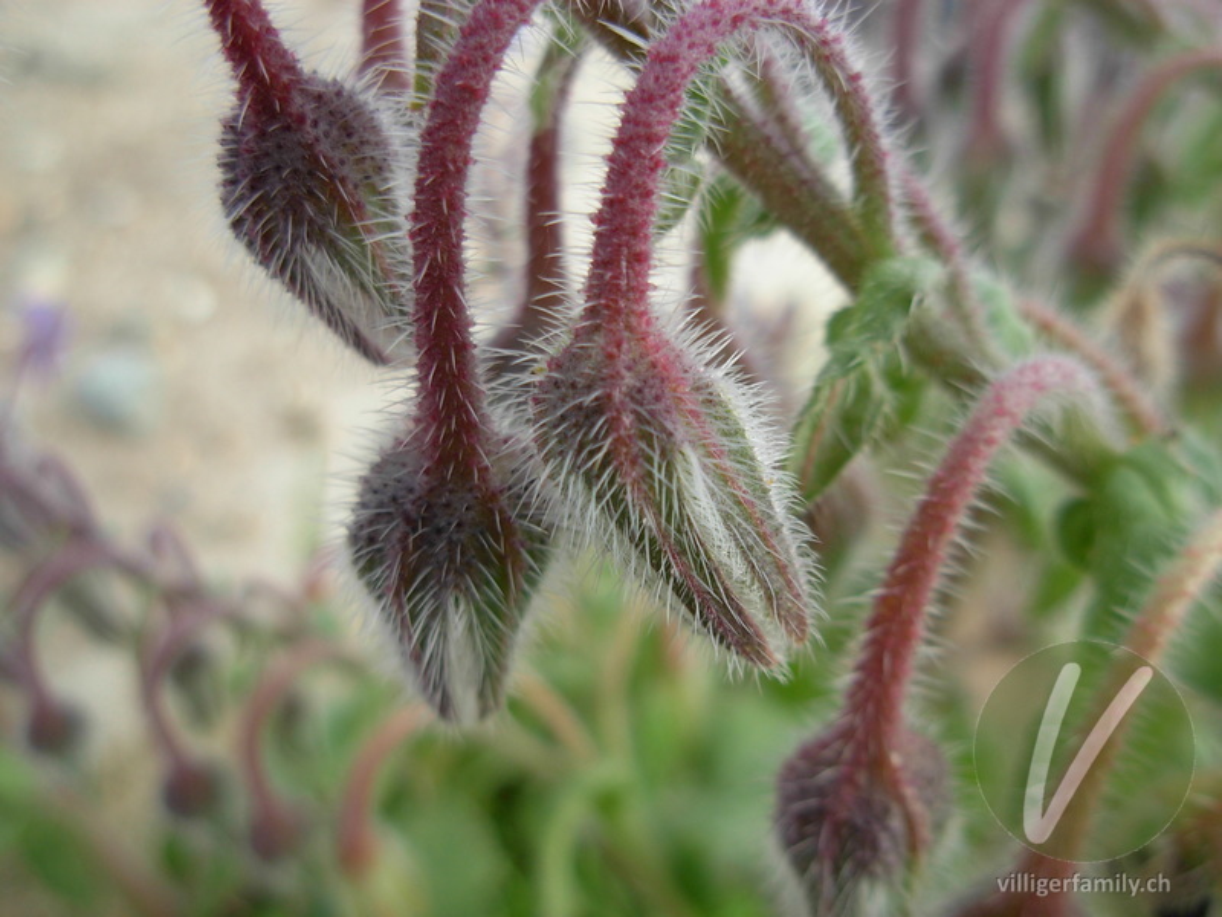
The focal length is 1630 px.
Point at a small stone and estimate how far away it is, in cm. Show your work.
Pixel: (121, 392)
Edge pixels: (98, 353), (145, 433)
Apparent size = √((145 − 98)² + (433 − 353)²) = 93 px
Physical size ≈ 1.3 cm
Depth = focal length × physical size / apparent size = 1630 × 1.3 / 93 = 22.8 cm
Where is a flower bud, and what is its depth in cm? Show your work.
Pixel: (675, 482)
Edge pixels: (575, 338), (795, 644)
Apparent size = √((795 − 575)² + (644 − 338)²) = 377 px
Physical size ≈ 1.5 cm
Depth = focal length × physical size / apparent size = 1630 × 1.5 / 377 = 6.5 cm
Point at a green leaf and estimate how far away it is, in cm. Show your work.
Pixel: (860, 375)
Edge pixels: (808, 497), (912, 259)
Apparent size = √((912 − 808)² + (497 − 259)²) = 260 px
Physical size ≈ 1.2 cm
Depth = focal length × physical size / apparent size = 1630 × 1.2 / 260 = 7.5 cm
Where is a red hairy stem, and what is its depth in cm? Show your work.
Pixel: (935, 543)
Edge pixels: (853, 742), (1033, 359)
Apparent size = √((1033 − 853)² + (742 − 359)²) = 423 px
Physical size ≈ 1.8 cm
Depth = focal length × physical size / apparent size = 1630 × 1.8 / 423 = 6.9 cm
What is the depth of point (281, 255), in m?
0.067
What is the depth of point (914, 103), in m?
0.117
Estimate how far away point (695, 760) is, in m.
0.146
